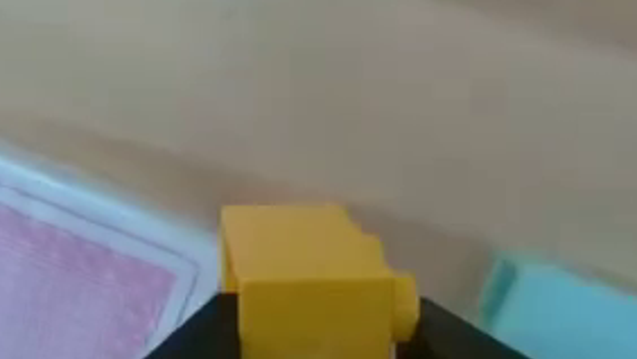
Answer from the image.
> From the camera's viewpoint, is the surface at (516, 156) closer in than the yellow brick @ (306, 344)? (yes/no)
no
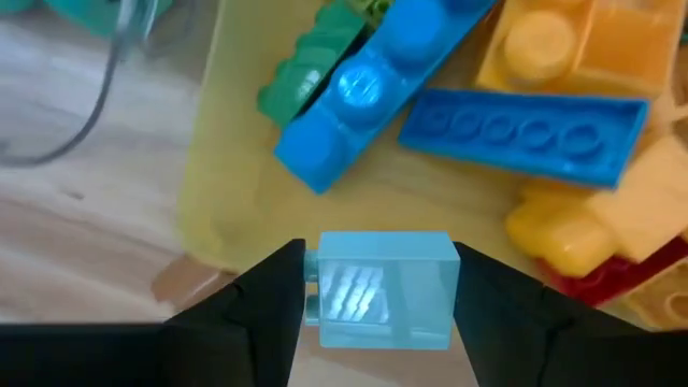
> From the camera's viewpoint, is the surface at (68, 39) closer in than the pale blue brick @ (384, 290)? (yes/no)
no
